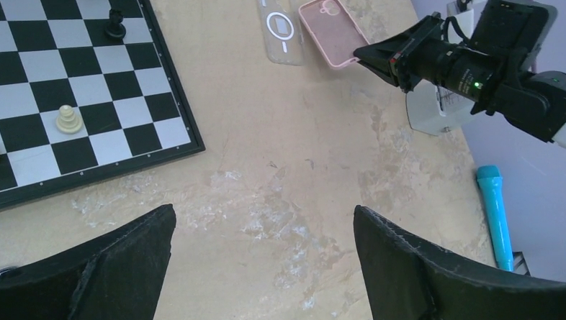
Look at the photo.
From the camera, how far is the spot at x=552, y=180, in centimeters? I'd estimate 64.9 cm.
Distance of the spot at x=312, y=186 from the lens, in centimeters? Approximately 49.3 cm.
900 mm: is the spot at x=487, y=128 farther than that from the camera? No.
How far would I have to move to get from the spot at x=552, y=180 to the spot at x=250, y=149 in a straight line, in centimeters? 64.8 cm or so.
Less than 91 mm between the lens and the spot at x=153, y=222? No.
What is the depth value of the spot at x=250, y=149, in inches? The spot at x=250, y=149 sits about 17.9 in away.
